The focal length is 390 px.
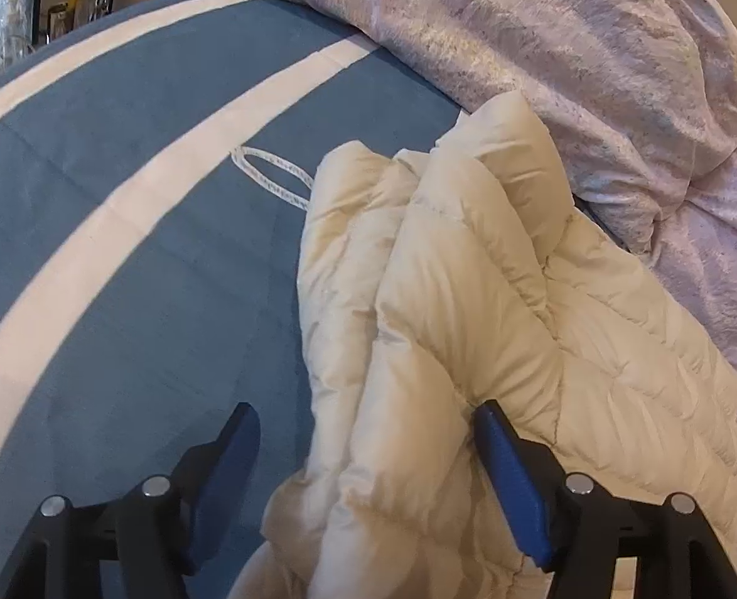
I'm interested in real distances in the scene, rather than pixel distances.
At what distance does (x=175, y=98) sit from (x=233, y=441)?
0.189 m

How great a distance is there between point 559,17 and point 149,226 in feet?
1.278

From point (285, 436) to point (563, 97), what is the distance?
392 mm

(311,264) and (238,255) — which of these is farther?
(238,255)

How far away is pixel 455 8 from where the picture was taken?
0.280m

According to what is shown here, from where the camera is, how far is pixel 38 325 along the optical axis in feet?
0.334

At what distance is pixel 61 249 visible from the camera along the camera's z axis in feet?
0.384

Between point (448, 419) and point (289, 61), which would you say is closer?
point (448, 419)

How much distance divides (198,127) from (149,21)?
0.475ft

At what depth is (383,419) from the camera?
92mm

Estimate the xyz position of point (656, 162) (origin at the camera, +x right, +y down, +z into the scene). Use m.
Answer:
(0.334, -0.163, 0.337)

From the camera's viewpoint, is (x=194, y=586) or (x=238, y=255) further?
(x=238, y=255)

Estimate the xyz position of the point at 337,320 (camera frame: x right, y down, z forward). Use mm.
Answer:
(-9, 6, 114)

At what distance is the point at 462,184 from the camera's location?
12.3cm

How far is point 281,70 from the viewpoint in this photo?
234mm

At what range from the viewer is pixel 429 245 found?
0.368ft

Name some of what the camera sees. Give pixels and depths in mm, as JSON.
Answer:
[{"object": "cream quilted puffer jacket", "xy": [434, 293], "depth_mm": 107}, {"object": "crumpled lilac duvet", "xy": [496, 17], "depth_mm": 277}]

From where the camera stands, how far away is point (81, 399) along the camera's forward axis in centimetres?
10.1
